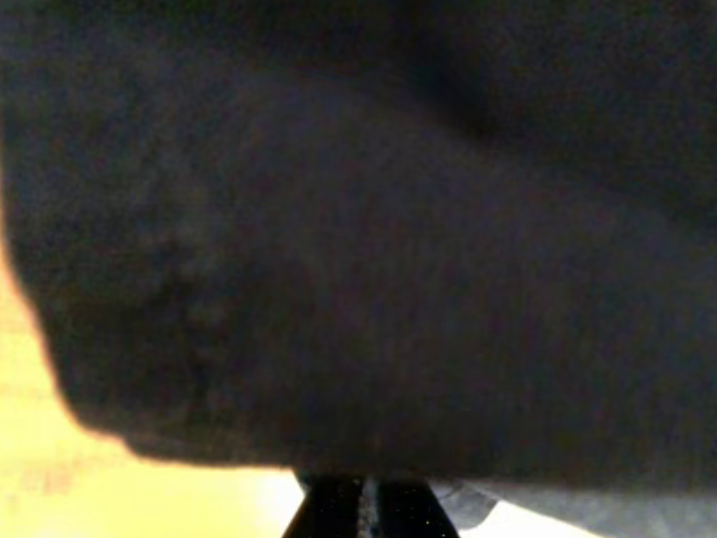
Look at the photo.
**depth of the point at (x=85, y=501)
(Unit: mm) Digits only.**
136

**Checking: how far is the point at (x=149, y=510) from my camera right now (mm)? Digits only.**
137

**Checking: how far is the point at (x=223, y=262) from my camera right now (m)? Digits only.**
0.109

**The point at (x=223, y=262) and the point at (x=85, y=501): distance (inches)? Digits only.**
2.9

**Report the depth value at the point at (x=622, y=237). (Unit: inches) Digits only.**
4.3

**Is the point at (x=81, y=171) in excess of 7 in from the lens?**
No

